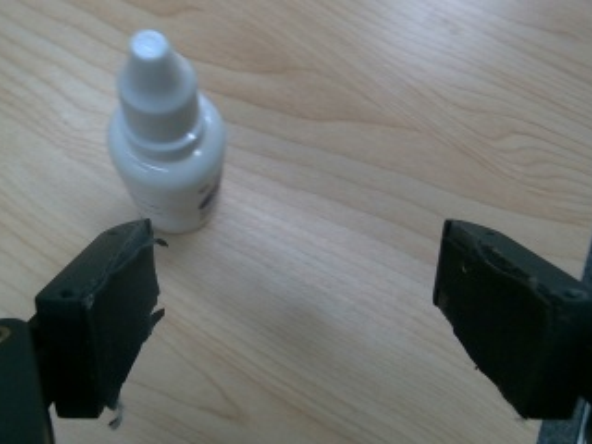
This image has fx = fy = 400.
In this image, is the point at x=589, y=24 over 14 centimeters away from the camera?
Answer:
yes
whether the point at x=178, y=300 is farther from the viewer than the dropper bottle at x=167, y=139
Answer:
yes
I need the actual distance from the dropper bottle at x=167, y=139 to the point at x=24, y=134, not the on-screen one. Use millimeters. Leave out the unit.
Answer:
91
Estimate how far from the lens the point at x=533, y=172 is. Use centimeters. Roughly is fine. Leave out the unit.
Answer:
18
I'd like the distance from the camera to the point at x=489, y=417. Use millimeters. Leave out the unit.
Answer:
150
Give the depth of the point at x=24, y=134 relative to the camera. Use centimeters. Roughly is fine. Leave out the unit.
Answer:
14
